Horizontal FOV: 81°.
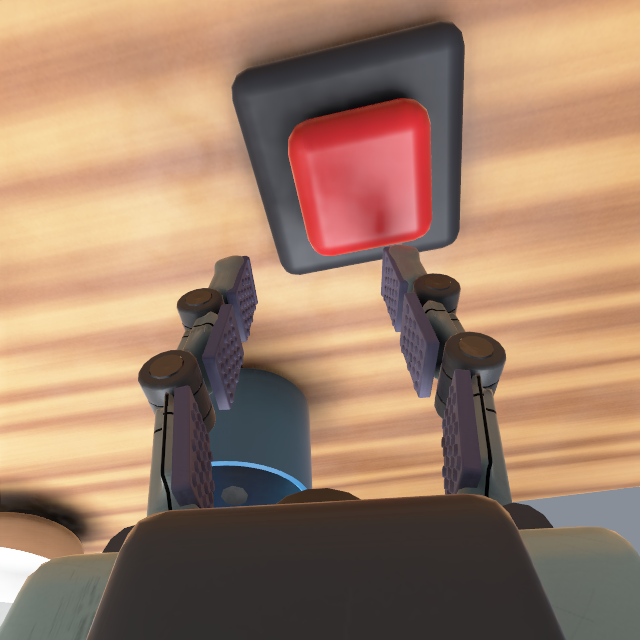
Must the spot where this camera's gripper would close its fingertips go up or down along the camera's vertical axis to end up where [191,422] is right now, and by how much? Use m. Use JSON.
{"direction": "down", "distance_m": 0.032}

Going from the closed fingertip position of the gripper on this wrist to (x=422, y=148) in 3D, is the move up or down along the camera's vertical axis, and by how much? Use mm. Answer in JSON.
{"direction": "up", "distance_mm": 58}

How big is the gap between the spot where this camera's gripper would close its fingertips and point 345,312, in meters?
0.11

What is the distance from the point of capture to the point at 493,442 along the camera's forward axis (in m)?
0.08

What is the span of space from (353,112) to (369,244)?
53 millimetres

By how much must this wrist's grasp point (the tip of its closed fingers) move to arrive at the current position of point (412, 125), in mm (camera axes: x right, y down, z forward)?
(35, -64, -1)

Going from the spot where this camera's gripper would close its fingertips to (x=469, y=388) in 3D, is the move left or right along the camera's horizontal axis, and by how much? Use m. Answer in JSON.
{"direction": "right", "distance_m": 0.035}

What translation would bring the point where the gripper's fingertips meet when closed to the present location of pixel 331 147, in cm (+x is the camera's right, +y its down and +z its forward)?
(0.5, -5.8, 0.2)

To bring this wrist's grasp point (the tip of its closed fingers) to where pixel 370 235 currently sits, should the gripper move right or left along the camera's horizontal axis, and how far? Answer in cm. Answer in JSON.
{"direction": "right", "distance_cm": 2.3}

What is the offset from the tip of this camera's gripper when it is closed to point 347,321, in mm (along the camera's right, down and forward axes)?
(19, 10, 112)

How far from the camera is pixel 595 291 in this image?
0.24m

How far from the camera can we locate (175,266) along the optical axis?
0.733 ft

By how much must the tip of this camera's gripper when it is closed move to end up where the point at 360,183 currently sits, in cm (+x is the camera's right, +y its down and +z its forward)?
(1.7, -4.7, 1.0)

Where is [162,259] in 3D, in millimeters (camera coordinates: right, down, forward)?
(-94, -36, 220)

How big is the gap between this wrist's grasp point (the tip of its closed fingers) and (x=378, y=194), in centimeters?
5.1

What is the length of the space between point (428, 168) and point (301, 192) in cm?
5.3

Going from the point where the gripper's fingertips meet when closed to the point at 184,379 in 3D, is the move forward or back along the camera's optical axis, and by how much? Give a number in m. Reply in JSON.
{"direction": "back", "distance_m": 0.047}

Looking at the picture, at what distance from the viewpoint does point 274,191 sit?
177mm

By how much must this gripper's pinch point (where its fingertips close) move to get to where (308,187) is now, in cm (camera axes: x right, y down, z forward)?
(-0.4, -4.6, 1.2)

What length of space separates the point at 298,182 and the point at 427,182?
5.3 cm
